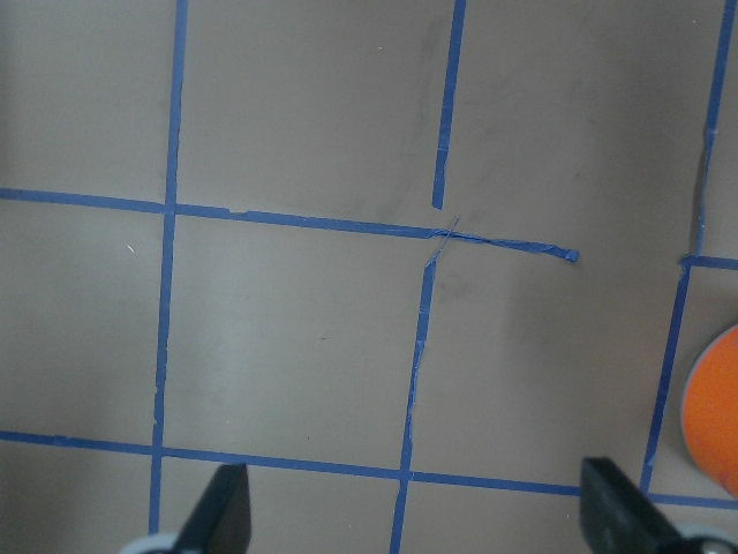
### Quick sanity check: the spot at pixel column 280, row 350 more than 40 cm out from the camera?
Yes.

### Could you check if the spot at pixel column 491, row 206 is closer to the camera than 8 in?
No.

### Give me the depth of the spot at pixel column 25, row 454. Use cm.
Around 52.5 cm.

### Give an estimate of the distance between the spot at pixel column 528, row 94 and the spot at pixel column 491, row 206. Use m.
Around 0.104 m.

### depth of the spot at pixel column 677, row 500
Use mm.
Around 531 mm.

